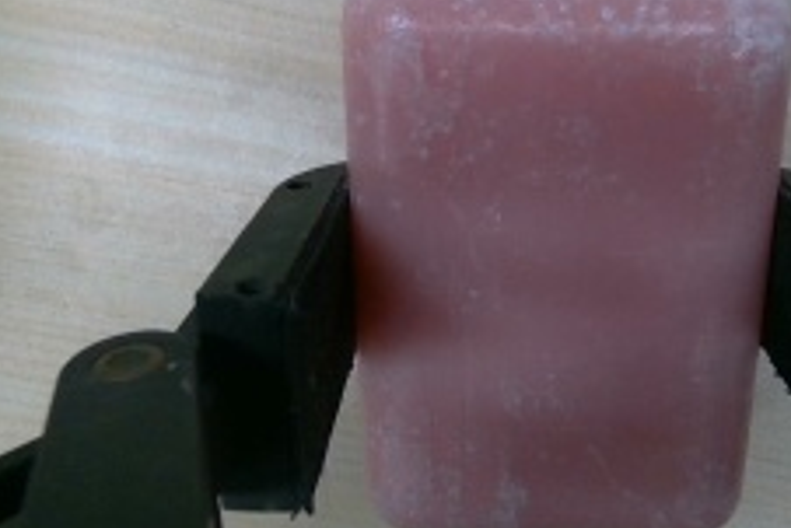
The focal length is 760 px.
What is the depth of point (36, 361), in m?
0.137
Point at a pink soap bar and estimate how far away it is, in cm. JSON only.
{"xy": [568, 89], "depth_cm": 7.4}
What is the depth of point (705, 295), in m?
0.080
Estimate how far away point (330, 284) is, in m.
0.081
